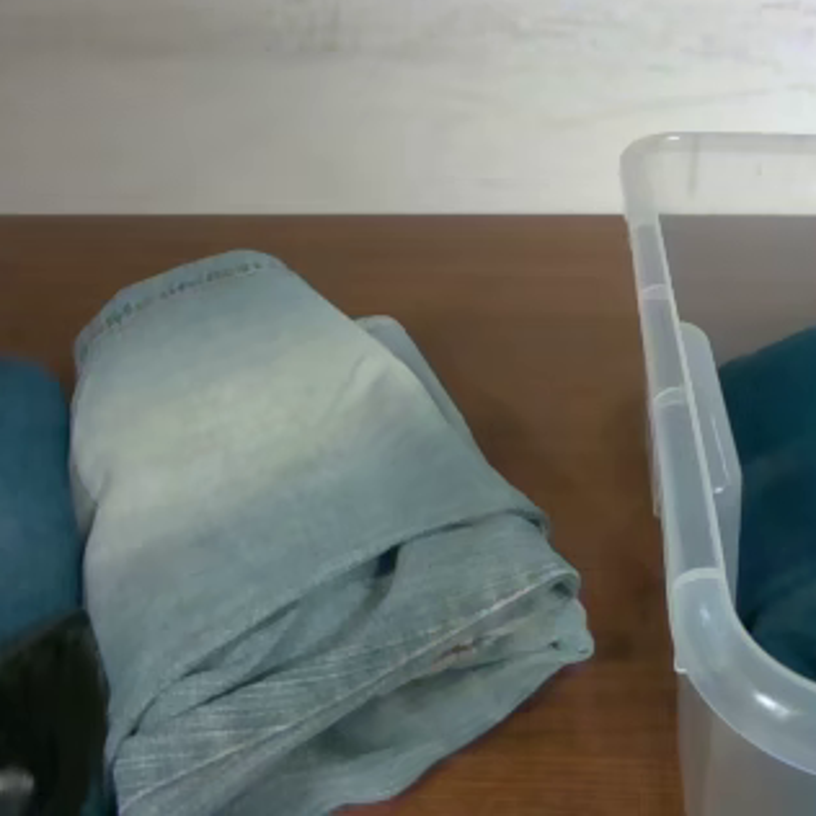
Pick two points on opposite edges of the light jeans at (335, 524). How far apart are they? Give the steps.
Actual size ≈ 15.0 cm
Edges: (87, 558), (524, 499)
Size in the image = √((524 - 87)² + (558 - 499)²) = 441 px
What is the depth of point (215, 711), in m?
0.232
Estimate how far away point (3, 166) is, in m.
0.620
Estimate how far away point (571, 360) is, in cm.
46.0
